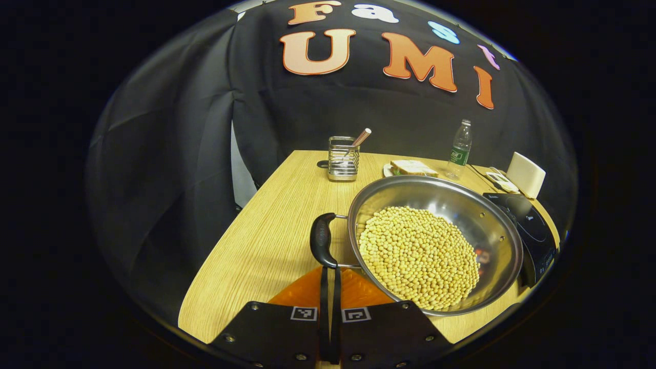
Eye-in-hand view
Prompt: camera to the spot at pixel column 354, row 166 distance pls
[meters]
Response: Roughly 0.380 m

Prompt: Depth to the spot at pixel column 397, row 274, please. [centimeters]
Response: Roughly 15.8 cm

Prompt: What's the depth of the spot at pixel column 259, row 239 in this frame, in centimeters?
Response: Roughly 21.8 cm

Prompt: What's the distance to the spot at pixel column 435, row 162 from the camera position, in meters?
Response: Roughly 0.578 m

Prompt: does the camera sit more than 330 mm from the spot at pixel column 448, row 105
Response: Yes

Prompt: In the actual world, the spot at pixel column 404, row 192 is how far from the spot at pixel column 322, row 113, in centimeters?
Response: Roughly 48.0 cm

